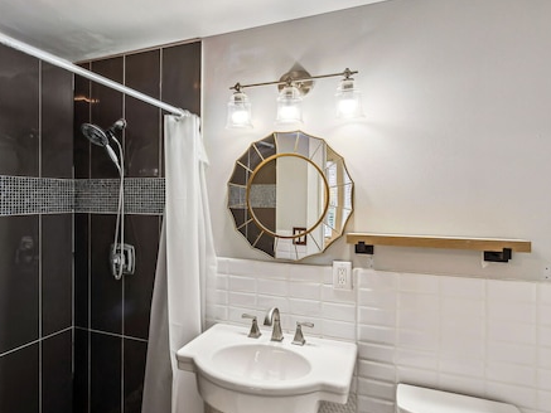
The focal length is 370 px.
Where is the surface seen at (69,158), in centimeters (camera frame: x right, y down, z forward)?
(-121, -29, 214)

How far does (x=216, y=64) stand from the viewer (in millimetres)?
1873

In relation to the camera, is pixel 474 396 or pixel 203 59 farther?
pixel 203 59

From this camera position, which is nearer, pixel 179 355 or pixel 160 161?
pixel 179 355

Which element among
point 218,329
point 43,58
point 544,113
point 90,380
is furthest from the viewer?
point 90,380

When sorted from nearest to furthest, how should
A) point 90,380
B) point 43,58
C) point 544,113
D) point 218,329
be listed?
1. point 43,58
2. point 544,113
3. point 218,329
4. point 90,380

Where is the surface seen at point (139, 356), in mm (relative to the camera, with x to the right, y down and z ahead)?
(-748, 823, 2006)

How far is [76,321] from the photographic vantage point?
7.09 feet

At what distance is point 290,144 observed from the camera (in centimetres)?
175

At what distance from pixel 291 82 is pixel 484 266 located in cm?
110

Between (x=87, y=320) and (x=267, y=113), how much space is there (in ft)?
5.14

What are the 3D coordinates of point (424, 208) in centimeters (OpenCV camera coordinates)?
(60, 1, 157)

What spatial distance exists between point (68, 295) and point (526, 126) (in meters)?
2.39

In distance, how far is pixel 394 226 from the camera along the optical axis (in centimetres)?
161

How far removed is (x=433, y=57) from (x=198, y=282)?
1.40 meters

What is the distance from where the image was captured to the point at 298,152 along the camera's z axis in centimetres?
174

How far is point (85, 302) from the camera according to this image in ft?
6.98

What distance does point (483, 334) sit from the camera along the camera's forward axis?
1.48 meters

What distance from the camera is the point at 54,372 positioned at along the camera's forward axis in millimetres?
2044

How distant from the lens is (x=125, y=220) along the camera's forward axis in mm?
2021

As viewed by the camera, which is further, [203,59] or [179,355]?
[203,59]

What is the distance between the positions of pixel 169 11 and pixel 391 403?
1.94m

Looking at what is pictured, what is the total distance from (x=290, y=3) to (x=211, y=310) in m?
1.48
